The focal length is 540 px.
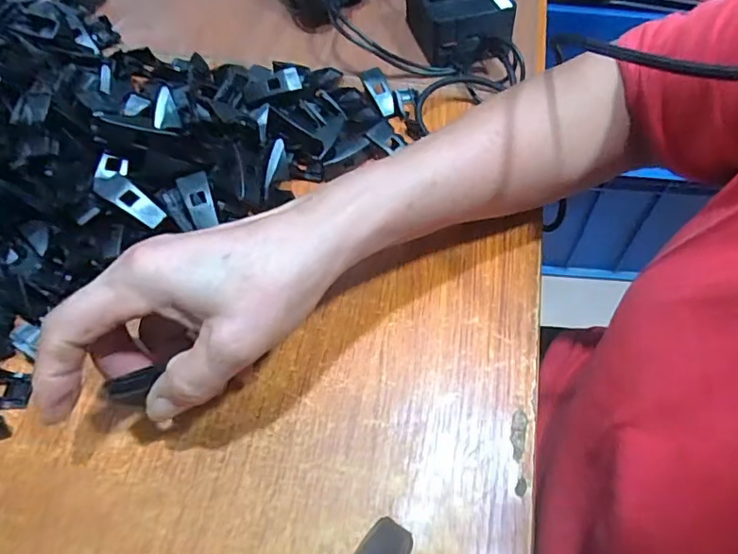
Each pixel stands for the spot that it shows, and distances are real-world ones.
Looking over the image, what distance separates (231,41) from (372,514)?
0.400 meters

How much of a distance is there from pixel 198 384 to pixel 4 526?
0.125 metres

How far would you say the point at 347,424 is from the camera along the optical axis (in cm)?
29.7

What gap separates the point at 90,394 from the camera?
318 millimetres

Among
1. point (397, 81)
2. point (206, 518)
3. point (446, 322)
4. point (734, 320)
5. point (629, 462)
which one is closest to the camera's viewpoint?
point (734, 320)

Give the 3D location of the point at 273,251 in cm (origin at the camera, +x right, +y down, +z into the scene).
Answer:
(-4.0, -1.3, 24.8)

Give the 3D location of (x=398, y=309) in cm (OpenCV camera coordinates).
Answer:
(2.0, 1.8, 32.7)

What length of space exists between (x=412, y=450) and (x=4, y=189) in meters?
0.283

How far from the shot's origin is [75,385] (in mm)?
267

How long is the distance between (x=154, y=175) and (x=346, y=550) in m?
0.241

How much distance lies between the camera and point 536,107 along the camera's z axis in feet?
0.936

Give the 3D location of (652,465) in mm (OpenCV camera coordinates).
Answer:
(129, 85, 233)

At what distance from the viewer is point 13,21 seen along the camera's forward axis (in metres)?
0.429

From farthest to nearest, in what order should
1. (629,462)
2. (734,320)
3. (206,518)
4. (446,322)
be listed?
1. (446,322)
2. (206,518)
3. (629,462)
4. (734,320)

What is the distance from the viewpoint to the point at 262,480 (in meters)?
0.288

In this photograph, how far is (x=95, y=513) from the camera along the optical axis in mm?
289

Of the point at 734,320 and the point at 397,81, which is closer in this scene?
the point at 734,320

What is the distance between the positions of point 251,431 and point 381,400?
68mm

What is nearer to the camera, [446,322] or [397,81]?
[446,322]

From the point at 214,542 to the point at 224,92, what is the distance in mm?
295

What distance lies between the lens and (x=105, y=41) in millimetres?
468

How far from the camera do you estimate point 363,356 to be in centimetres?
31.5

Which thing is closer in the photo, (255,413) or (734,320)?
(734,320)
